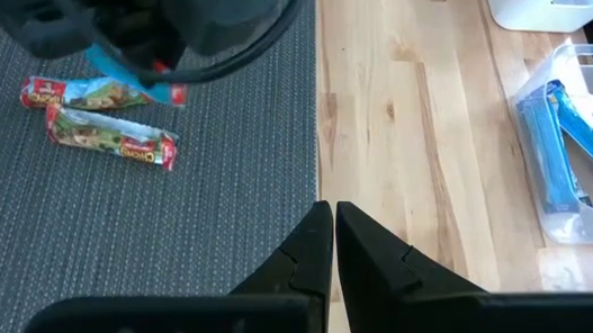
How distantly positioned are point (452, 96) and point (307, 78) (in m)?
0.171

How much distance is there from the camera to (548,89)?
15.66 inches

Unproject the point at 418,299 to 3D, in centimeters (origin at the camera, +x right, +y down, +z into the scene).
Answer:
(1.9, 2.0, 5.6)

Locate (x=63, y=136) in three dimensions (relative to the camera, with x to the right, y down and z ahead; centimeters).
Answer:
(-22.5, -2.9, 35.7)

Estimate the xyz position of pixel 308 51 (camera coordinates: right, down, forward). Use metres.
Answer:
(0.015, -0.135, 0.426)

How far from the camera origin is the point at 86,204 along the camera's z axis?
35.2 centimetres

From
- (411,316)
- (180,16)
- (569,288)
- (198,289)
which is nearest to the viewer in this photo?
(411,316)

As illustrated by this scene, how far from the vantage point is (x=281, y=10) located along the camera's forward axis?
17.39 inches

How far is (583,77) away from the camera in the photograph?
0.440m

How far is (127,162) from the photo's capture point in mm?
368

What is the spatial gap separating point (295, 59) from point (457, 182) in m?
0.226

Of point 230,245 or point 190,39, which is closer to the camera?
point 190,39

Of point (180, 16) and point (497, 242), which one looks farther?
point (497, 242)

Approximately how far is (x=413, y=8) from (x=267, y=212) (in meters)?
0.321

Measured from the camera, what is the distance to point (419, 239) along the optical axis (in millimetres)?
363

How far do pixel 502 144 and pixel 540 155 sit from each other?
3.9 centimetres

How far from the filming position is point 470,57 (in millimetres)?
440

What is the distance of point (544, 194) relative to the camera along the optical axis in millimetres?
375

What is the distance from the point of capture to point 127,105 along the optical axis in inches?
15.07

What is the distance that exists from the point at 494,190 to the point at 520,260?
7.4 cm

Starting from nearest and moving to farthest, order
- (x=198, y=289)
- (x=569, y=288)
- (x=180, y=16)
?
1. (x=180, y=16)
2. (x=198, y=289)
3. (x=569, y=288)

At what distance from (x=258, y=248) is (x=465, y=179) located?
229 millimetres

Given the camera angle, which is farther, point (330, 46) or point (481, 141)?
point (330, 46)
